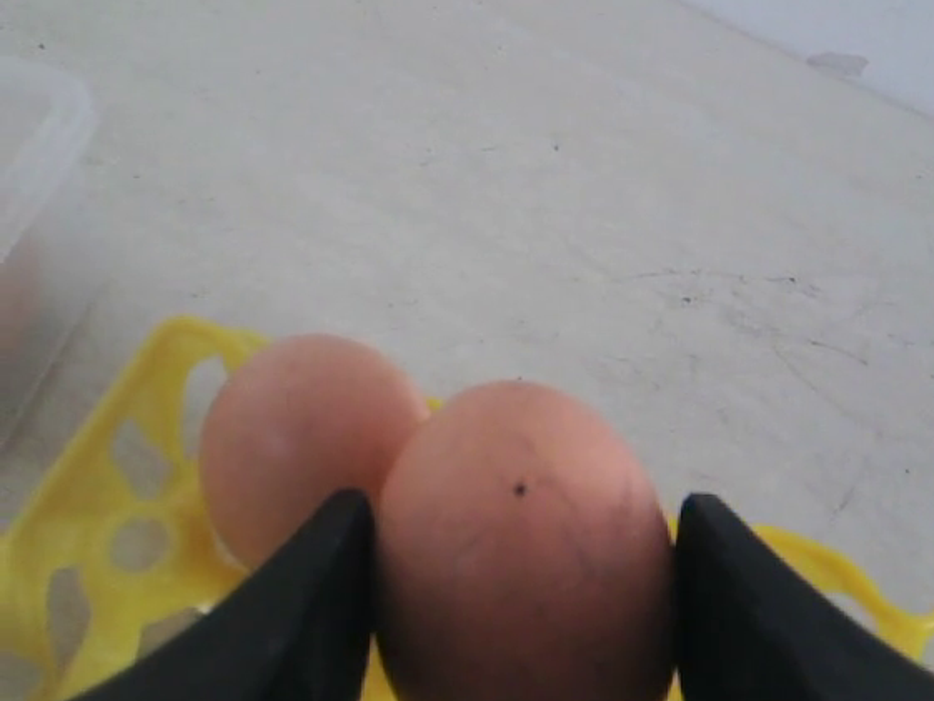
> I need to line up with the seated egg at [300, 442]. How far sideways?
Left by 3.7 cm
> Looking at this photo, what's the depth of the seated egg at [300, 442]?
Approx. 13.4 cm
